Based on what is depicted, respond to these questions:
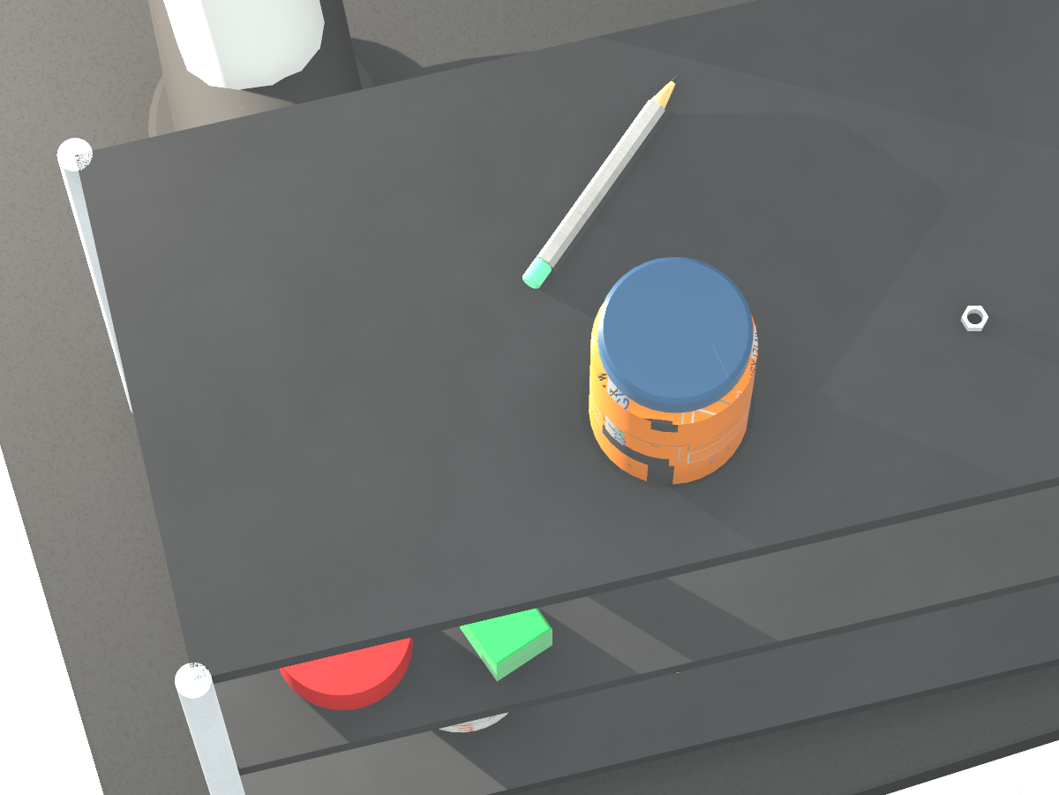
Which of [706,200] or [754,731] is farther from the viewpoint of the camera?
[754,731]

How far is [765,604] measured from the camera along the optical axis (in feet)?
6.642

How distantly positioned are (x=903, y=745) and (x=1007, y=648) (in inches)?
2.69

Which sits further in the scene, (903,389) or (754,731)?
(754,731)

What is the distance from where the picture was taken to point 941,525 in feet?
6.678

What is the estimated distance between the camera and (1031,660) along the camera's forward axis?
2189 millimetres

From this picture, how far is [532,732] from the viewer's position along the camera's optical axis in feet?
7.149

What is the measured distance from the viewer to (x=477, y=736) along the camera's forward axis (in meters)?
2.179

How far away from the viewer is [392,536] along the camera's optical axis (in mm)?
1861

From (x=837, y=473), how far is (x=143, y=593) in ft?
1.549

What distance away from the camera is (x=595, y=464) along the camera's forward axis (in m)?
1.870

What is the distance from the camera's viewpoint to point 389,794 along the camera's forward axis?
2.170 m

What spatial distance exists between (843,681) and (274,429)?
0.422 m

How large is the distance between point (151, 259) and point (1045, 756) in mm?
1128

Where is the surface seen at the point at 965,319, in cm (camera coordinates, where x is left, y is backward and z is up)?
(-18.0, -188.3, 3.2)

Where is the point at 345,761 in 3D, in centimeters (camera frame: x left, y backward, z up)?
(8.8, -217.5, -17.4)
